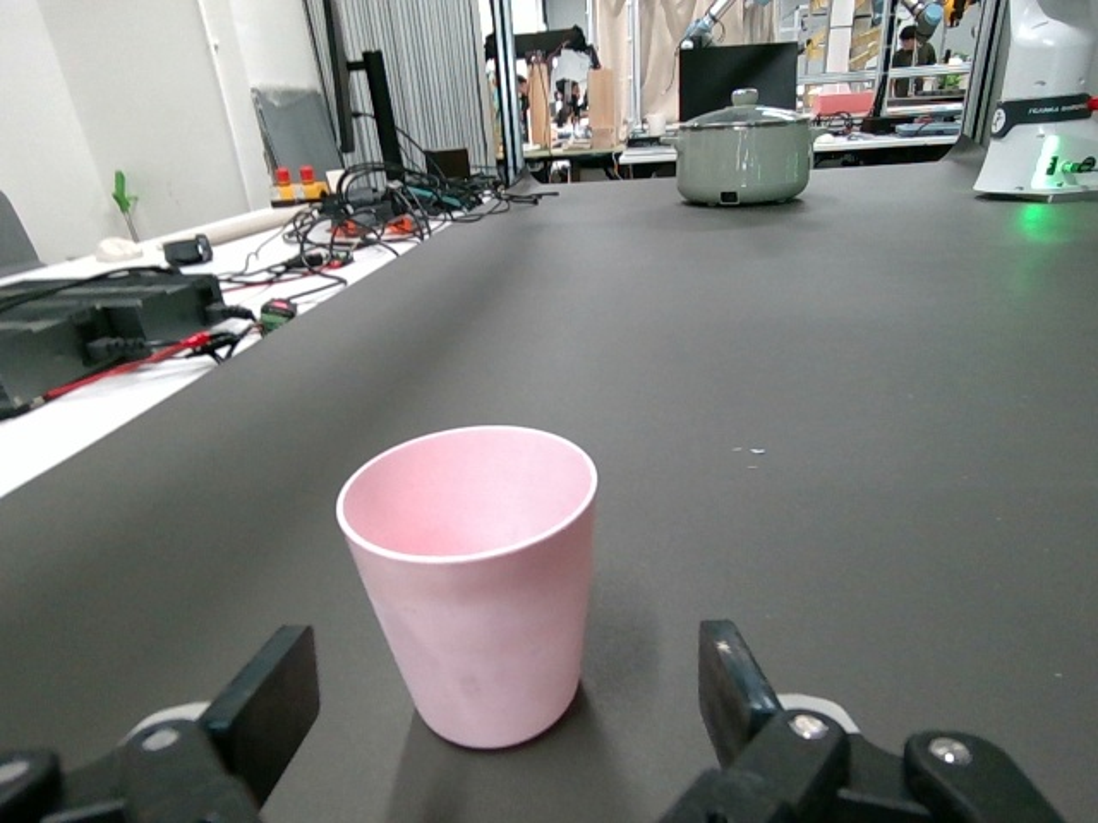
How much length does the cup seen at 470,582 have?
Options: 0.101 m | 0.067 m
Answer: 0.101 m
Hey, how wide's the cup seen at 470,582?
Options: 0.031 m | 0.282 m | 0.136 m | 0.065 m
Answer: 0.065 m
